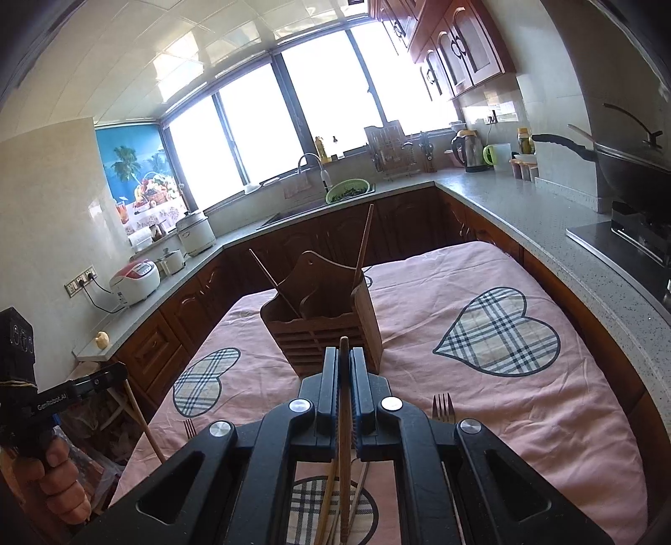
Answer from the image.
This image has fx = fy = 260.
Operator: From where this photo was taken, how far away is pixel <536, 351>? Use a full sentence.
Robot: From the lens, pixel <536, 351> is about 27 cm away.
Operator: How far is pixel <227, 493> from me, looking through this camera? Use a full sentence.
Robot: The camera is separated from pixel <227, 493> by 4 cm.
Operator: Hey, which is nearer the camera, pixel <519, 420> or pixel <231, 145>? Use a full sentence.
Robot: Between pixel <519, 420> and pixel <231, 145>, the lens is nearest to pixel <519, 420>.
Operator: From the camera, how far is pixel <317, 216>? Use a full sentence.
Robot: Pixel <317, 216> appears at a camera distance of 147 cm.
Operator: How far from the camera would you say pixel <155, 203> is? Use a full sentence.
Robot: Pixel <155, 203> is at a depth of 177 cm.
